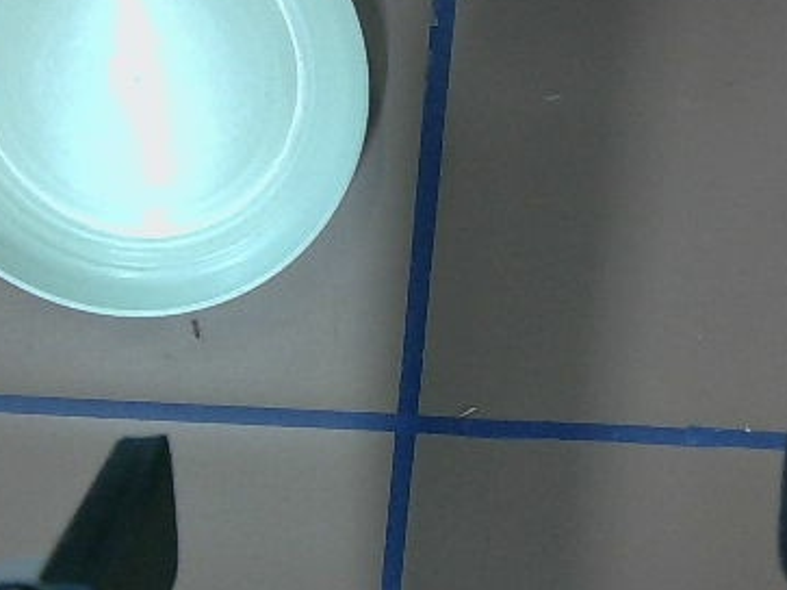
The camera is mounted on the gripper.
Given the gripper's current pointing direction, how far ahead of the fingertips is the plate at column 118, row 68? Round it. 27 cm
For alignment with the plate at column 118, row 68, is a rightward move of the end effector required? no
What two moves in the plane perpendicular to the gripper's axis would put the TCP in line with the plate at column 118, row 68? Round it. left 14 cm / up 4 cm
